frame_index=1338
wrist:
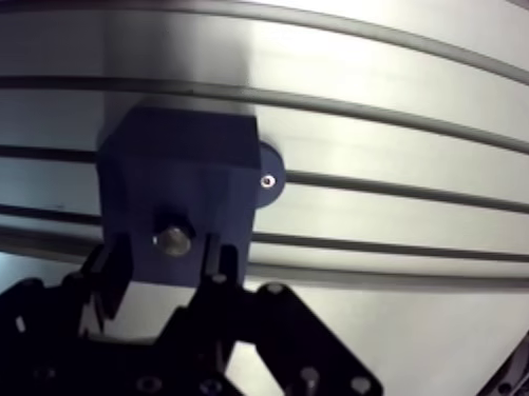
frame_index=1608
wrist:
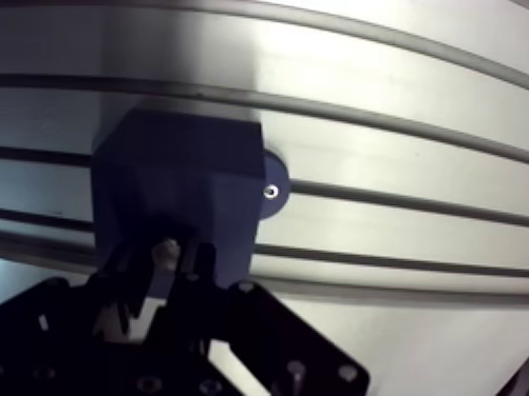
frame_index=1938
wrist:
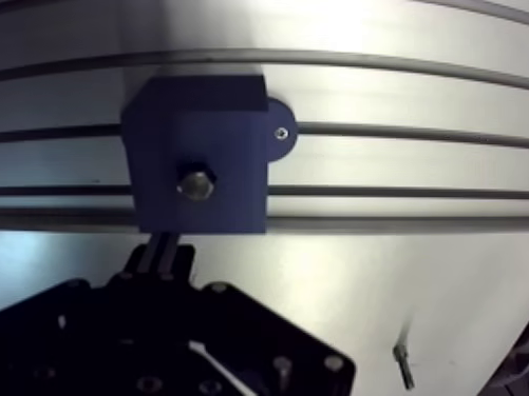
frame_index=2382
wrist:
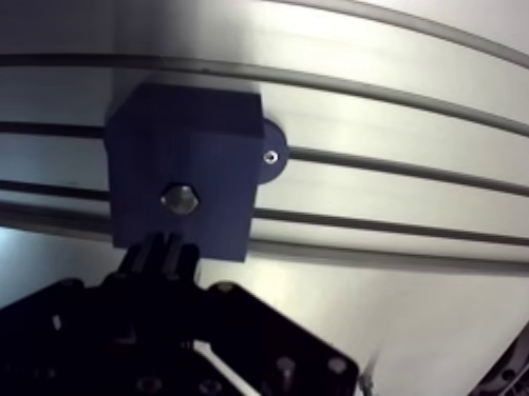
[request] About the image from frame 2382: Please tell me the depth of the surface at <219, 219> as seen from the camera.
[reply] about 20.3 cm
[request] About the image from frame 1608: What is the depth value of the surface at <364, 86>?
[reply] about 21.5 cm
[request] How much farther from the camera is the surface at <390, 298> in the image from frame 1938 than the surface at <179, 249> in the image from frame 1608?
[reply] 18.6 cm
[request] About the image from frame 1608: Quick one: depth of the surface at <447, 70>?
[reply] about 21.1 cm
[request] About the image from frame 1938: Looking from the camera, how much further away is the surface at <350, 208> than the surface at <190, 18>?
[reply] about 7.9 cm
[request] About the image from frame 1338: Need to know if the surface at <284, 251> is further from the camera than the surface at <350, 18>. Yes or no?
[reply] yes
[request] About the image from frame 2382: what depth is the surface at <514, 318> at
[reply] about 35.2 cm
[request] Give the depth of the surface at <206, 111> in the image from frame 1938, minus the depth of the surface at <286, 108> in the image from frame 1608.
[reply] -3.3 cm
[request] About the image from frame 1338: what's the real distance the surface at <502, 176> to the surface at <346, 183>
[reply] about 12.4 cm
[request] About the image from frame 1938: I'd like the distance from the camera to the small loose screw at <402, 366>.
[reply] about 37.3 cm
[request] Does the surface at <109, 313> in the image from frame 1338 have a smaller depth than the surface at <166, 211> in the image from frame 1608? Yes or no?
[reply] yes
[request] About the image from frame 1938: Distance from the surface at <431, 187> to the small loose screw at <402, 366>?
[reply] about 19.5 cm
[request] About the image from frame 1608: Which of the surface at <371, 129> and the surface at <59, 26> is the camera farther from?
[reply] the surface at <371, 129>
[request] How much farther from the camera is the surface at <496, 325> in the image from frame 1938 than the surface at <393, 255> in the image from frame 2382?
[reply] 7.3 cm
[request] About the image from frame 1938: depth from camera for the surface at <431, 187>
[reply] about 30.1 cm
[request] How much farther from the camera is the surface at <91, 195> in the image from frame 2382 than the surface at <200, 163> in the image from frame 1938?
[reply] 7.4 cm
